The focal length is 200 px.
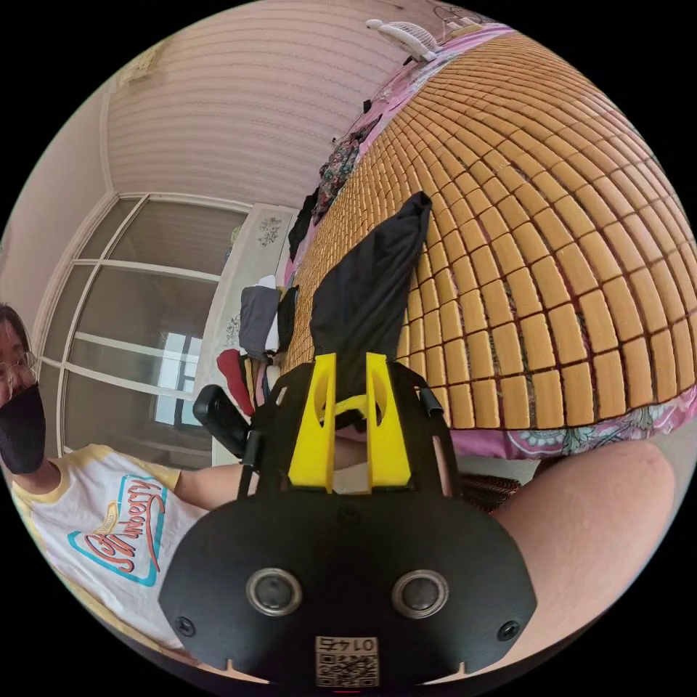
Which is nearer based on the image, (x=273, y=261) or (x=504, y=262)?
(x=504, y=262)

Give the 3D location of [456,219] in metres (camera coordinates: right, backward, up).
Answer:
(0.124, -0.188, 0.156)

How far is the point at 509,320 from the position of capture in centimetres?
13.4

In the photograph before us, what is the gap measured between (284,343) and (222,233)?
195.1cm

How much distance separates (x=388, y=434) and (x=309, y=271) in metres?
0.902

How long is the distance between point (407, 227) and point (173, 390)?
5.570 feet

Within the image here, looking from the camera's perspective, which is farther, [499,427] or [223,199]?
[223,199]

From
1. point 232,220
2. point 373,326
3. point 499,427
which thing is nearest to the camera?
point 499,427

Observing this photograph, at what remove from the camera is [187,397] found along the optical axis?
3.875 feet

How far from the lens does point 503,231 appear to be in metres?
0.137

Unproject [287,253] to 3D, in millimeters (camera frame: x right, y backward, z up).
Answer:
(-554, -1630, 885)

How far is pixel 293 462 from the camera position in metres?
0.062

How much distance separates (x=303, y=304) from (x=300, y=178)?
1600 mm

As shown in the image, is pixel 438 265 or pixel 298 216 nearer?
pixel 438 265

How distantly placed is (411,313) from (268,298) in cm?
80.1

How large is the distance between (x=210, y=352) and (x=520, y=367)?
156.6 cm

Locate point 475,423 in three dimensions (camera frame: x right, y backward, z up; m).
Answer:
(0.108, -0.150, -0.060)

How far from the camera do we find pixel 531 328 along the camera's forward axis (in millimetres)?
116

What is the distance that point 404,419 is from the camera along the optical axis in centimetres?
7.6

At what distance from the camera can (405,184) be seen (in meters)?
0.291

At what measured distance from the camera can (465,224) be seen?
0.577 feet

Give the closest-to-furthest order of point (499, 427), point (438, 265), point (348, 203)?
point (499, 427)
point (438, 265)
point (348, 203)

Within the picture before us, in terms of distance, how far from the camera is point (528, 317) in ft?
0.394
